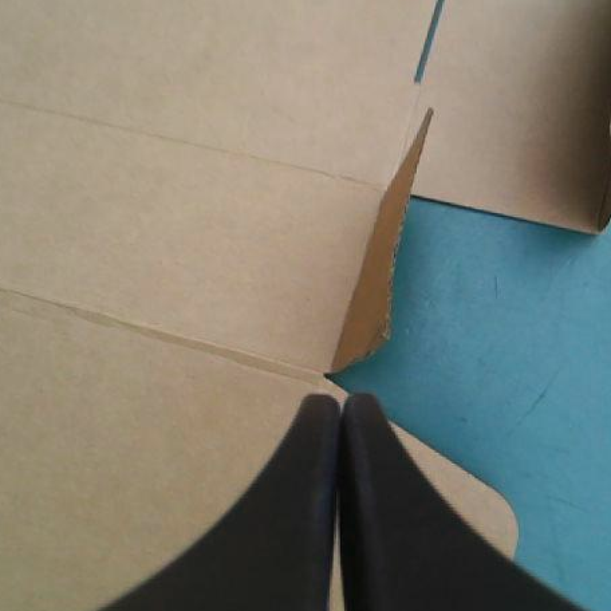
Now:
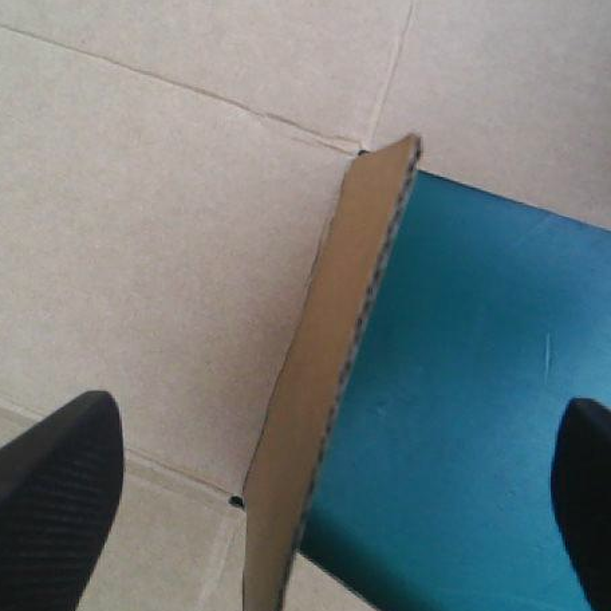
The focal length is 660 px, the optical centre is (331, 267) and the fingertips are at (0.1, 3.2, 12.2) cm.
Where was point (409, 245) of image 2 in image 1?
[414, 236]
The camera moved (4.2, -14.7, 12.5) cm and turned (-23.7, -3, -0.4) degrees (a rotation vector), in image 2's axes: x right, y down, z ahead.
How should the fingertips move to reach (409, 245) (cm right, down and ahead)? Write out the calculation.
Same point in image 1: (414, 236)
Lens distortion: small
Without the rotation = (414, 236) rotated by (23.7, 3, 0.4) degrees = (463, -61)
Disparity in y = -61 - 245 = -306 px
Pixels from centre = -61 - 267 = -328 px
Depth = (focal length * move down - pixels from centre * move ahead) / disparity = (660 * (-14.7) - (-328) * 12.5) / (-306) = (-9702 - (-4100)) / (-306) = -5602 / (-306) = 18.3 cm
Right of the camera = (x - centre x) * depth / focal length = (409 - 331) * 18.3 / 660 = 2.2 cm
Down from the camera = (y - centre y) * depth / focal length = (245 - 267) * 18.3 / 660 = -0.6 cm
From the fingertips = (right, down, depth) - fingertips = (2.2, -0.6, 18.3) - (0.1, 3.2, 12.2) = (2.1, -3.8, 6.1) cm
Between the fingers? no
